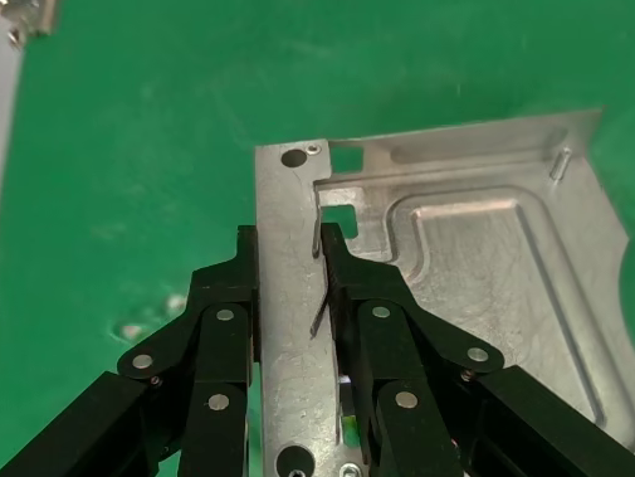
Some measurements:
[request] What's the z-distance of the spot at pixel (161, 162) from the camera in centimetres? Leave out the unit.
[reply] 25.8
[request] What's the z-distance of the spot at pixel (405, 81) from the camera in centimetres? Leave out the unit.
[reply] 24.1
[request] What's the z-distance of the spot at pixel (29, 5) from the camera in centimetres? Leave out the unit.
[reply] 32.0
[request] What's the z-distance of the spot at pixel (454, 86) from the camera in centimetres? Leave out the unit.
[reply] 23.5
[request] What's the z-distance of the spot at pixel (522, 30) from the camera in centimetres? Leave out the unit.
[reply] 23.6
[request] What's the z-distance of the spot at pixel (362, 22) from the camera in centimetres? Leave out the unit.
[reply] 25.7
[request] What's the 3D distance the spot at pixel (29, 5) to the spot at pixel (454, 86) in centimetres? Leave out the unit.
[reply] 26.4
